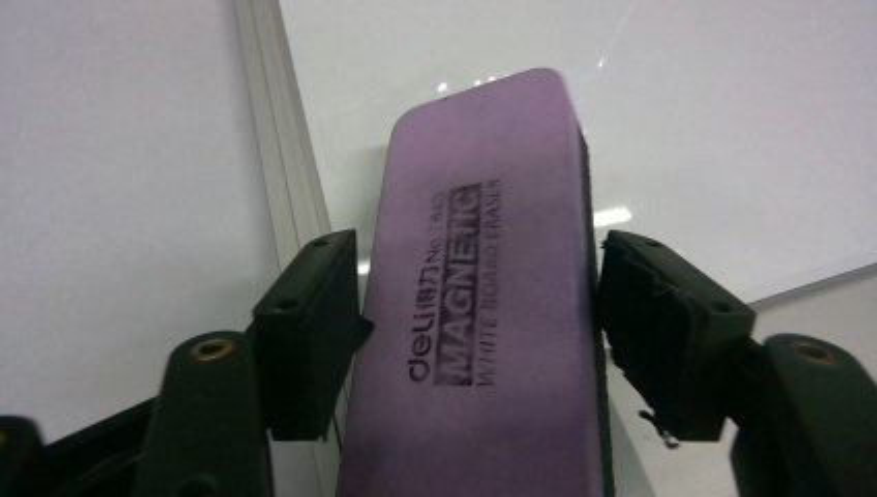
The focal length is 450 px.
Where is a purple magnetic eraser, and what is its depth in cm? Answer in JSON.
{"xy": [472, 417], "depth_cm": 8.2}
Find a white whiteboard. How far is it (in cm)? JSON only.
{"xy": [722, 92], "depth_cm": 18.1}
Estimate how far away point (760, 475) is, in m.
0.06
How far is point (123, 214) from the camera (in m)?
0.15
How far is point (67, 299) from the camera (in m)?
0.13
